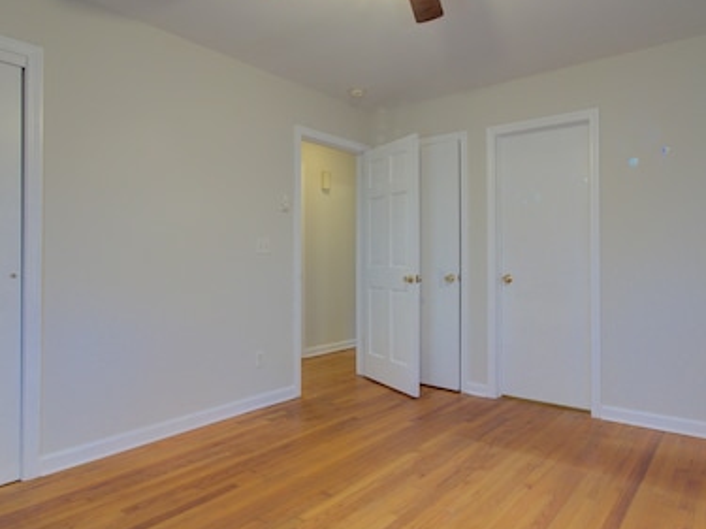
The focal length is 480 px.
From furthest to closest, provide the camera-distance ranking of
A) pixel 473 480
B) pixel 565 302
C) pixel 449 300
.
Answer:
pixel 449 300
pixel 565 302
pixel 473 480

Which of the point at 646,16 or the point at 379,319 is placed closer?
the point at 646,16

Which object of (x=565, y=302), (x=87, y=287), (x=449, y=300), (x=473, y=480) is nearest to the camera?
(x=473, y=480)

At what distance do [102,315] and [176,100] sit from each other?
133cm

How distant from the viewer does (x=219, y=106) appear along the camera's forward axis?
3241mm

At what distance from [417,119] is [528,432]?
261 centimetres

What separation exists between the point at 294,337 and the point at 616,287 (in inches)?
92.1

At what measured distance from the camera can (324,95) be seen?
153 inches

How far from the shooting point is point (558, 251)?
10.7ft

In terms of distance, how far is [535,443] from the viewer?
2.70 m

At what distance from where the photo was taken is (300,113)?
3.73m

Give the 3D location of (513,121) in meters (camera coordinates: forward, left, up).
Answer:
(3.42, -1.22, 1.08)

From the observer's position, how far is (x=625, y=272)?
9.57 ft

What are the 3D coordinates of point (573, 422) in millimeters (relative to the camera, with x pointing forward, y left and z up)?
(2997, -1453, -1027)

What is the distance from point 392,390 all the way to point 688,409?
2.08 metres

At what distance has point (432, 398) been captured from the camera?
367cm

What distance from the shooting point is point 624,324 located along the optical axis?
2938 mm

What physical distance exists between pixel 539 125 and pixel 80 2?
2.88 m

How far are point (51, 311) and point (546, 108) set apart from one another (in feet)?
10.7

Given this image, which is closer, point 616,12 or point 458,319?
point 616,12

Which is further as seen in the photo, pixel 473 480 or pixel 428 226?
pixel 428 226

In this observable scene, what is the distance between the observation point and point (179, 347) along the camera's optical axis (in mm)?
3095

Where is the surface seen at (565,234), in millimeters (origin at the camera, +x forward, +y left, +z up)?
(3228, -1531, 217)
